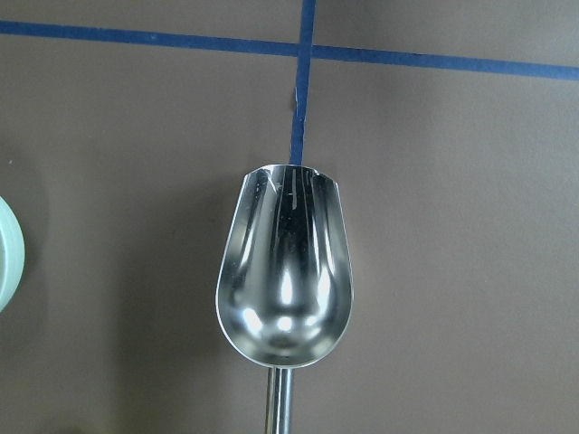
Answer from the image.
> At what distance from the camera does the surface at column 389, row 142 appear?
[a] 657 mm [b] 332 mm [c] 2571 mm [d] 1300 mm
[b] 332 mm
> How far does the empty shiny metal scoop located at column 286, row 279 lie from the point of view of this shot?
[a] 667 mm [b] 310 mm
[b] 310 mm
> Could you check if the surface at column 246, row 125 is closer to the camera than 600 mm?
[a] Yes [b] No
[a] Yes
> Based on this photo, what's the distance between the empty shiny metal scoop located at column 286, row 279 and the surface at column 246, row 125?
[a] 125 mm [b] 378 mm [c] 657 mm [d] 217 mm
[a] 125 mm
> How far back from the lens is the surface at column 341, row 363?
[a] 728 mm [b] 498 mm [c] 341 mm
[c] 341 mm
